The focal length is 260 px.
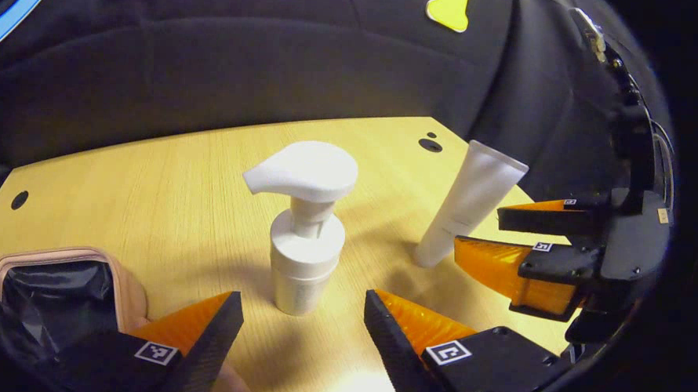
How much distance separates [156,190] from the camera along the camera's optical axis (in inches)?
11.40

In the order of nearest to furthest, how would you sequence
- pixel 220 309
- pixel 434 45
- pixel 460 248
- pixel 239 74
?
pixel 220 309, pixel 460 248, pixel 239 74, pixel 434 45

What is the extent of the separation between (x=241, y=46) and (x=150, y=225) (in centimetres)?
31.2

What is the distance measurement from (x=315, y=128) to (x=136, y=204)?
0.356 m

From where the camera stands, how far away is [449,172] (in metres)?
0.470

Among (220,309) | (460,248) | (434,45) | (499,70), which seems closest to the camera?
(220,309)

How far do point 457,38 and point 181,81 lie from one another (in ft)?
1.848

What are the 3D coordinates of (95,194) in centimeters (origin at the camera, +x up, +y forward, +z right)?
(-0.4, 24.5, -38.9)

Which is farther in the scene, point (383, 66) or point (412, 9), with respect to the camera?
point (383, 66)

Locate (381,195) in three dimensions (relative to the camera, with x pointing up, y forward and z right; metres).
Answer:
(0.000, 0.380, 0.049)

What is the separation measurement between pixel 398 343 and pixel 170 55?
0.418 metres

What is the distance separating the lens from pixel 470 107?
0.679 m

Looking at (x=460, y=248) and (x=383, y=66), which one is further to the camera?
(x=383, y=66)

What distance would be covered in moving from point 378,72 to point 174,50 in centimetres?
36.6

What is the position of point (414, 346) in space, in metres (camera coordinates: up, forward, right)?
(-0.072, 0.087, 0.031)

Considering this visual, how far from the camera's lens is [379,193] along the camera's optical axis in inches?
15.09

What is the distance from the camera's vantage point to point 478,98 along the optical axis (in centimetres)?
66.1

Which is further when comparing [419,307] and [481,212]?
[481,212]

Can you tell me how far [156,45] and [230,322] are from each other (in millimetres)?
375

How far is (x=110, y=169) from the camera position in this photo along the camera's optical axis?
0.936 ft

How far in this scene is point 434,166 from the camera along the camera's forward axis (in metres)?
0.472

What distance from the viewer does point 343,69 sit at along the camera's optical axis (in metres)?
0.401

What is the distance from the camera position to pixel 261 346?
0.621 feet
